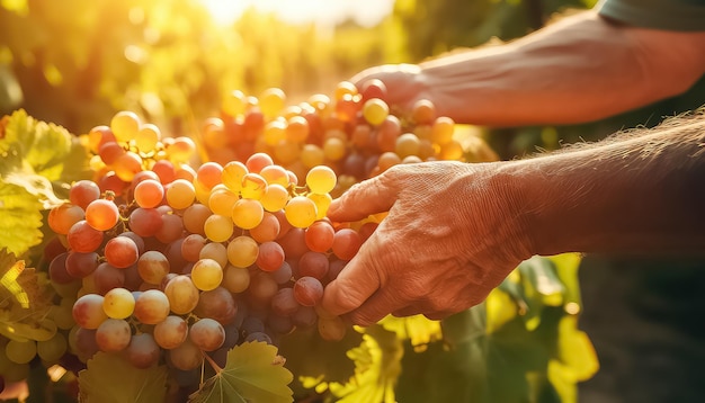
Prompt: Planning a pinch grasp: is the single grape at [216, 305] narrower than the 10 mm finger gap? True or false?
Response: false

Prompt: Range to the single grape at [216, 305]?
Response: Roughly 608 mm from the viewpoint.

